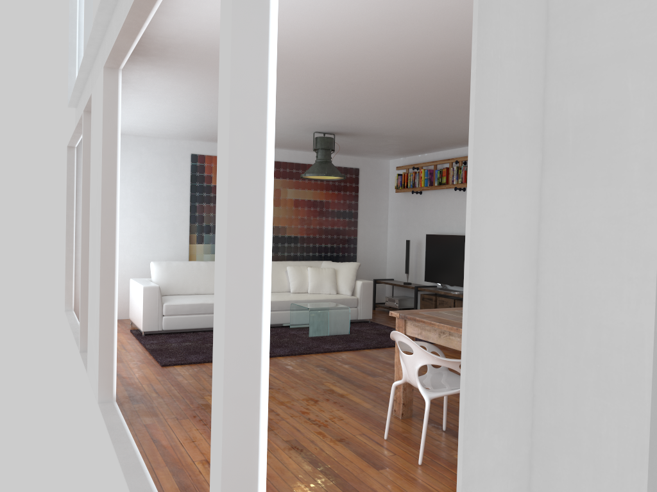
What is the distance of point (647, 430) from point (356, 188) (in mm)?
8917

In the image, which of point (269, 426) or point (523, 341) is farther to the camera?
point (269, 426)

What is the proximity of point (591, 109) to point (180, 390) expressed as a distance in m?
4.35

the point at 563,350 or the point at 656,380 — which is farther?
the point at 563,350

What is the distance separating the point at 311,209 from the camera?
8977 mm

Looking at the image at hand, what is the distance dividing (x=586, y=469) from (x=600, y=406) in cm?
7

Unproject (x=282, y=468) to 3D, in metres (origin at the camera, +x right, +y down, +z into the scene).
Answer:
(-0.25, 1.20, 3.06)

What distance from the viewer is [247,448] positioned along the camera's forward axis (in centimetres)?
128

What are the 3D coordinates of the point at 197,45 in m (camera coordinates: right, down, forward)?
(-0.88, -1.35, 3.81)

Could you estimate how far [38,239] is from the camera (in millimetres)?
8476

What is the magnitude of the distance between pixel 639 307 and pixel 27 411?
28.3 feet

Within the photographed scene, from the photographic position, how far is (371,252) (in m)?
9.53

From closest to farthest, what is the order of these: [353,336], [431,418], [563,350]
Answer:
[563,350] → [431,418] → [353,336]

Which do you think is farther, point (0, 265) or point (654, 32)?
point (0, 265)

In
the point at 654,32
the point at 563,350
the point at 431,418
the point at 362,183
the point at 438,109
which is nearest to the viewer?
the point at 654,32

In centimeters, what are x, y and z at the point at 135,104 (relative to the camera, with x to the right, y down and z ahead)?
(-195, -143, 575)

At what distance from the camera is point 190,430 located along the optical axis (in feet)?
11.8

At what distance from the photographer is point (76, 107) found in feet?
23.5

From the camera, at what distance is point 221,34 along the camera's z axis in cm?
129

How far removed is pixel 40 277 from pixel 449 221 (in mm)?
6068

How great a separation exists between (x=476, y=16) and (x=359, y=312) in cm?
735

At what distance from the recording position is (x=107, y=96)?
3.51m

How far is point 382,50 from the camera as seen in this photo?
3.82m
